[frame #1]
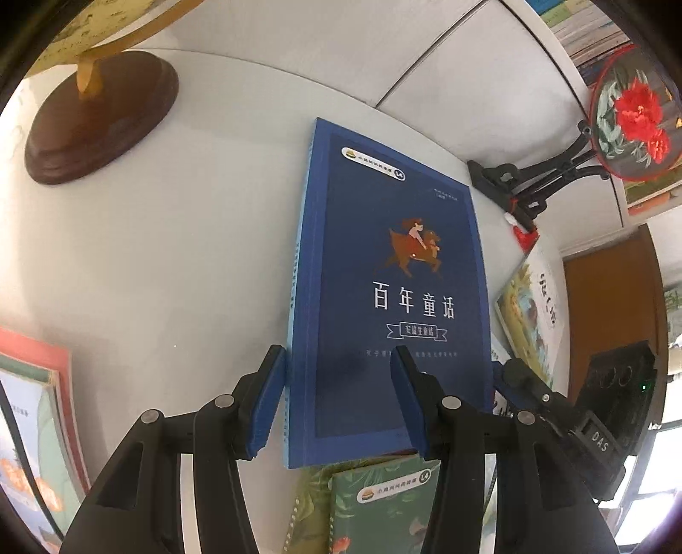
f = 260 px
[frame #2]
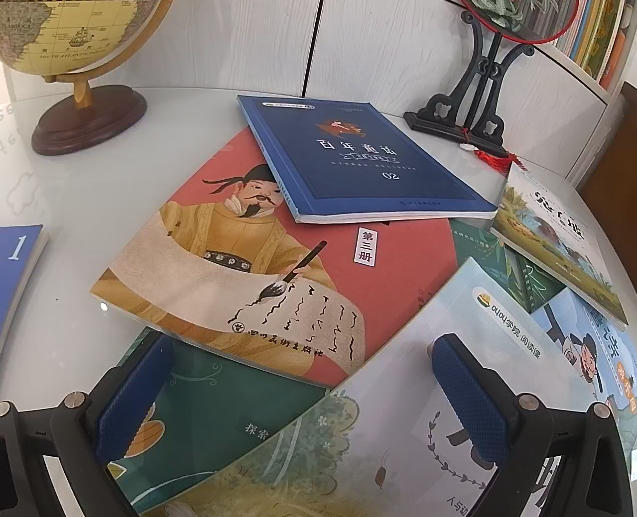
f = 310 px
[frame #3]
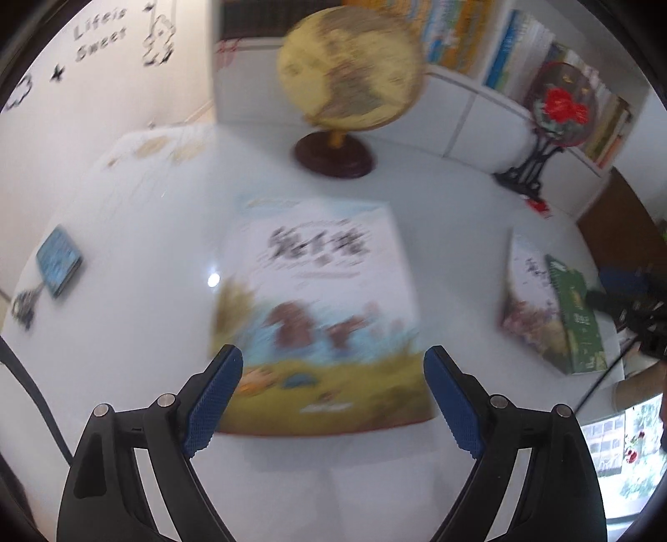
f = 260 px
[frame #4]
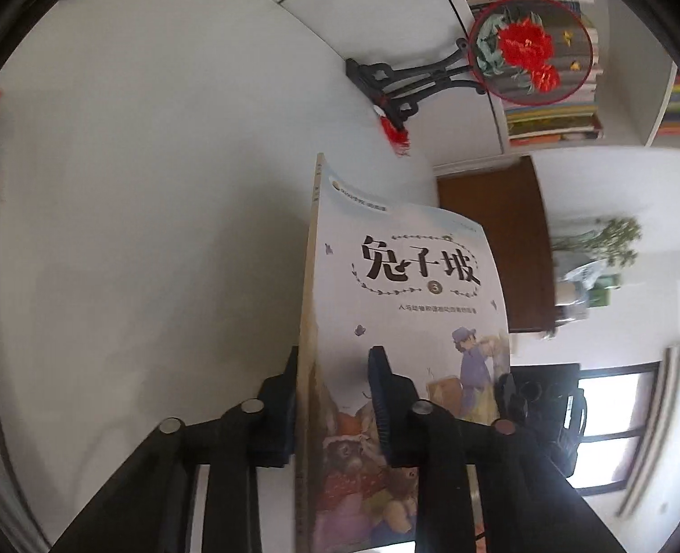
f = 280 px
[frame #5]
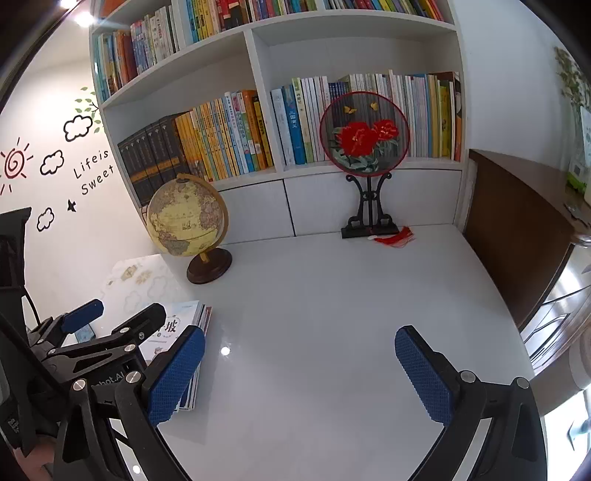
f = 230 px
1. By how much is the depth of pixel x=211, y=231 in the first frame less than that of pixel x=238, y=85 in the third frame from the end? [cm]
21.4 cm
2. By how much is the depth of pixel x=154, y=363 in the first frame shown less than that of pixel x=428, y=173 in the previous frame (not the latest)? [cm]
44.8 cm
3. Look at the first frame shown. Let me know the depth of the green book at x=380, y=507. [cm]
about 11.7 cm
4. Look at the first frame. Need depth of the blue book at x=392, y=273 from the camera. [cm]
about 15.7 cm
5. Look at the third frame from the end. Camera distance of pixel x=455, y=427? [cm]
about 7.6 cm
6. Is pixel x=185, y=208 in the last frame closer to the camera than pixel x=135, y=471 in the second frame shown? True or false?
false
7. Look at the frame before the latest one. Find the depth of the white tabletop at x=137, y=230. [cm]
about 11.5 cm
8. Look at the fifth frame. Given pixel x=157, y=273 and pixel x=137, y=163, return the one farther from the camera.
pixel x=157, y=273
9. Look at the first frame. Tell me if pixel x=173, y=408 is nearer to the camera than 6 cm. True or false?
false
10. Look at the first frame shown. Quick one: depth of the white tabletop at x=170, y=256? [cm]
about 11.8 cm
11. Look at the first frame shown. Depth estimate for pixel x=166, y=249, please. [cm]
about 11.7 cm
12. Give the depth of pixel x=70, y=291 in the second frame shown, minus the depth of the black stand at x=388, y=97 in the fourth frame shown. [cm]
-24.2 cm
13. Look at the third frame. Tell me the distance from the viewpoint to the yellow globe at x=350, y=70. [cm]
about 19.0 cm
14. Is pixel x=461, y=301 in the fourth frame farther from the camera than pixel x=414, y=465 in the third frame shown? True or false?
false
